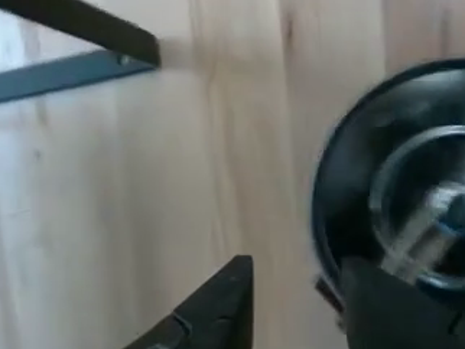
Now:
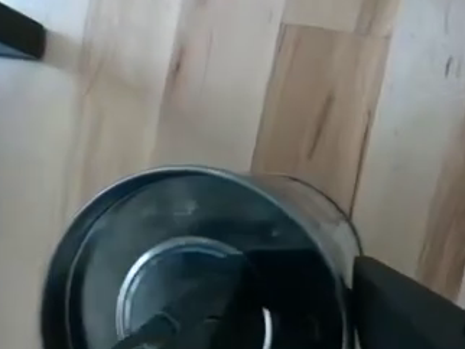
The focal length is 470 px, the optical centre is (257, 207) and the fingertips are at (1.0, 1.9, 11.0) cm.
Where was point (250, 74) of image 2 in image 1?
[362, 15]
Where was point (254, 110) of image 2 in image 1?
[376, 45]
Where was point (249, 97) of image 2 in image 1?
[367, 35]
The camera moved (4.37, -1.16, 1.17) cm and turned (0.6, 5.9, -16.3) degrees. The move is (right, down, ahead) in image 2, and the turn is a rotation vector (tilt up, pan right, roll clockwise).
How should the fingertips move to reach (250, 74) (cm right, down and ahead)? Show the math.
In image 1: (362, 15)
Lens distortion: small
Without the rotation = (362, 15) rotated by (-0.6, -5.9, 16.3) degrees = (360, 54)
Shift in x = 360 - 250 = 110 px
Pixels from centre = 360 - 257 = 103 px
Depth = (focal length * move right - pixels from centre * move ahead) / shift = (470 * 4.37 - 103 * 1.17) / 110 = (2053.9 - 120.51) / 110 = 1933.39 / 110 = 17.6 cm
Right of the camera = (x - centre x) * depth / focal length = (250 - 257) * 17.6 / 470 = -0.3 cm
Down from the camera = (y - centre y) * depth / focal length = (74 - 207) * 17.6 / 470 = -5.0 cm
From the fingertips = (right, down, depth) - fingertips = (-0.3, -5.0, 17.6) - (1.0, 1.9, 11.0) = (-1.3, -6.9, 6.6) cm
Is that point where the fingertips would close? no
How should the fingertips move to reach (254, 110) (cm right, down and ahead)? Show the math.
In image 1: (376, 45)
Lens distortion: small
Without the rotation = (376, 45) rotated by (-0.6, -5.9, 16.3) degrees = (364, 86)
Shift in x = 364 - 254 = 110 px
Pixels from centre = 364 - 257 = 107 px
Depth = (focal length * move right - pixels from centre * move ahead) / shift = (470 * 4.37 - 107 * 1.17) / 110 = (2053.9 - 125.19) / 110 = 1928.71 / 110 = 17.5 cm
Right of the camera = (x - centre x) * depth / focal length = (254 - 257) * 17.5 / 470 = -0.1 cm
Down from the camera = (y - centre y) * depth / focal length = (110 - 207) * 17.5 / 470 = -3.6 cm
From the fingertips = (right, down, depth) - fingertips = (-0.1, -3.6, 17.5) - (1.0, 1.9, 11.0) = (-1.1, -5.5, 6.5) cm
Is that point where the fingertips would close? no
